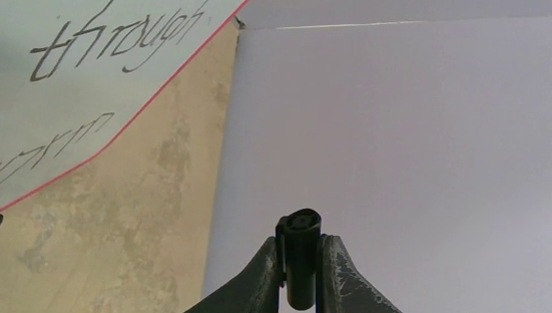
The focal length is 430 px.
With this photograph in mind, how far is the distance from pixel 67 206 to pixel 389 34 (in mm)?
633

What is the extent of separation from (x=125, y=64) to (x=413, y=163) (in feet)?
1.875

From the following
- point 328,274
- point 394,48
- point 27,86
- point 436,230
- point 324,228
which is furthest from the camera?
point 394,48

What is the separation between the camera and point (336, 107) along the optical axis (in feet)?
2.675

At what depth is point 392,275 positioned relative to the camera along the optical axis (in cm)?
69.3

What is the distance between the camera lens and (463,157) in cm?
71.4

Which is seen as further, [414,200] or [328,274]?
[414,200]

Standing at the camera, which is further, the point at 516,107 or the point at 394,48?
the point at 394,48

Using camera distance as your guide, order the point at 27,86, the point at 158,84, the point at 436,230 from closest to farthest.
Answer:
the point at 27,86
the point at 158,84
the point at 436,230

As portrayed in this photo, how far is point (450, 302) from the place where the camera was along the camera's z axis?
65.3 centimetres

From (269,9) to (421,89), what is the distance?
0.326 meters

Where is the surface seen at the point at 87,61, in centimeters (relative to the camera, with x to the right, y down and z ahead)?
(-9.4, -4.7, 23.1)

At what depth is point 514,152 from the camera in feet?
2.258

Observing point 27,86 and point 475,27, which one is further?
point 475,27

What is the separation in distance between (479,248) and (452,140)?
0.624 ft

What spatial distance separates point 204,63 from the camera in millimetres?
739

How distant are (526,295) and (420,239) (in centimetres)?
18.4

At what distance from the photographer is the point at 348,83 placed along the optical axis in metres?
0.823

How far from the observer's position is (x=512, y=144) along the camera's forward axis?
2.275ft

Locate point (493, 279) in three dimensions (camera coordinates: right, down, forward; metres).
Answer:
(0.347, 0.196, 0.642)

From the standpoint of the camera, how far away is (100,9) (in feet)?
0.631

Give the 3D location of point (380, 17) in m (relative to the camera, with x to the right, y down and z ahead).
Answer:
(0.202, -0.267, 0.821)

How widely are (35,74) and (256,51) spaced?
73.2 cm
